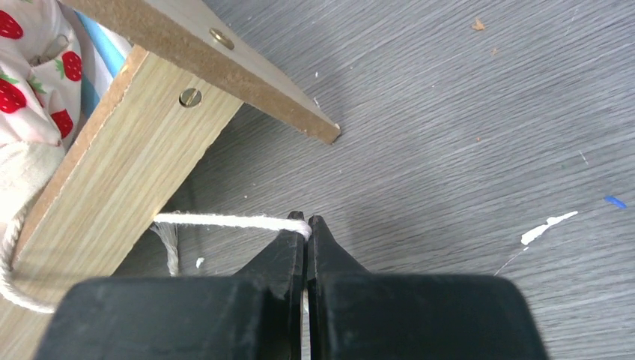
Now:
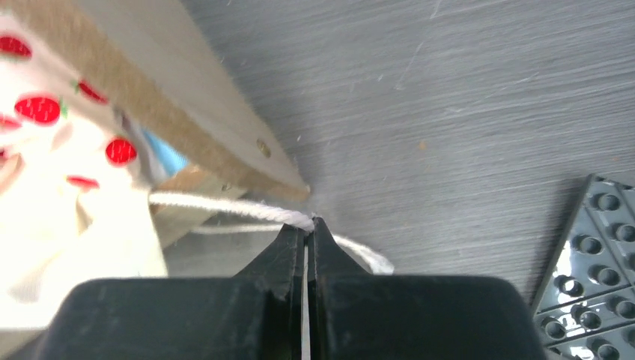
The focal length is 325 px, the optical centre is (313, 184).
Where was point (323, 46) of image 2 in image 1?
out of view
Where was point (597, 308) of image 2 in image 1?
out of view
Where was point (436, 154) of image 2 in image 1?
[510, 27]
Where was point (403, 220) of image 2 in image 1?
[475, 134]
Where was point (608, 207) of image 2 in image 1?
out of view
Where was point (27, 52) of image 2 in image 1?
out of view
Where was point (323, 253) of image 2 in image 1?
on the gripper
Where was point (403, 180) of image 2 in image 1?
[464, 79]
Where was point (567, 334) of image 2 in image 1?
out of view
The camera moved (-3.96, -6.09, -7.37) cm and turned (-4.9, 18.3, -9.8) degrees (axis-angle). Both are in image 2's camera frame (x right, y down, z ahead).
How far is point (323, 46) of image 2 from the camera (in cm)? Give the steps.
Match in image 1: out of view, so can't triangulate
Estimated depth ≈ 29.0 cm
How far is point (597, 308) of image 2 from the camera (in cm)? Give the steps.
Match in image 1: out of view, so can't triangulate
Estimated depth ≈ 22.3 cm
